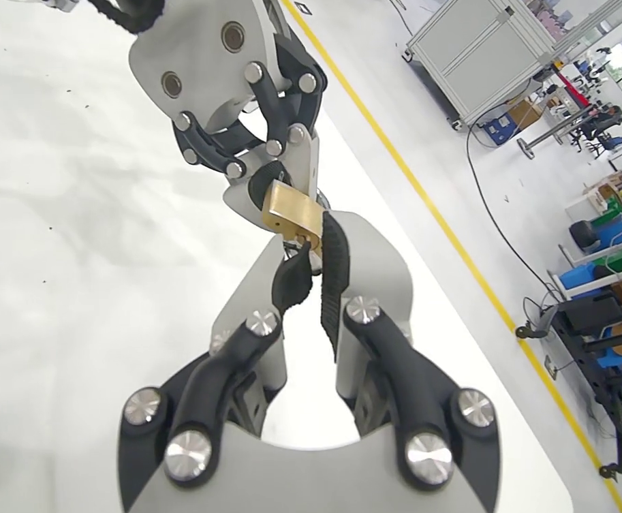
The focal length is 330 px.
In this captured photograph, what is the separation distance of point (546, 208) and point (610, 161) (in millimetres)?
3790

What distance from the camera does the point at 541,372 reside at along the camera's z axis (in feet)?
6.427

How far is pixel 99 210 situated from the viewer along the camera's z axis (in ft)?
0.917

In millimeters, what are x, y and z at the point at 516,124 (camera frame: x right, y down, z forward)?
(2054, -1306, 3113)

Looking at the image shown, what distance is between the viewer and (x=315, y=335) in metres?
0.352

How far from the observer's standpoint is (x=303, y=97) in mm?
147

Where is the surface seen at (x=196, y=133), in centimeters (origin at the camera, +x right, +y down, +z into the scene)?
(-5.4, -6.0, 15.3)

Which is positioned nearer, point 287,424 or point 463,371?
point 287,424

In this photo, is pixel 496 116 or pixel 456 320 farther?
pixel 496 116

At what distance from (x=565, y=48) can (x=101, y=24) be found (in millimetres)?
2992

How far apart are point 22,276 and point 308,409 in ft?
0.880

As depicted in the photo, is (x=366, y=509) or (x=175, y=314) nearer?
(x=366, y=509)

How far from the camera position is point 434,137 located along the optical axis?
2.511m

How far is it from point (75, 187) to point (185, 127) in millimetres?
197

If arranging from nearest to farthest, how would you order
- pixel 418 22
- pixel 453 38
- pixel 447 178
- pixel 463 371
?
pixel 463 371
pixel 447 178
pixel 453 38
pixel 418 22

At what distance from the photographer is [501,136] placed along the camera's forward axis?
10.615 feet

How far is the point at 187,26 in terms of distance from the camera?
0.425 ft

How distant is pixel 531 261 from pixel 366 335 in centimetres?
301.4

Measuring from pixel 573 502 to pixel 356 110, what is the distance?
2.475 meters

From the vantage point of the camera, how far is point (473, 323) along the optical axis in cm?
177.4

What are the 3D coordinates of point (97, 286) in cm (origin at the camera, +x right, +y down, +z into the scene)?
(-17.3, 2.5, 25.6)

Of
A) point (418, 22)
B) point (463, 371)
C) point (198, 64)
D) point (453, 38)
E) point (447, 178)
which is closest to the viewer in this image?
point (198, 64)

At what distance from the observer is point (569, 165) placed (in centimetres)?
484.4
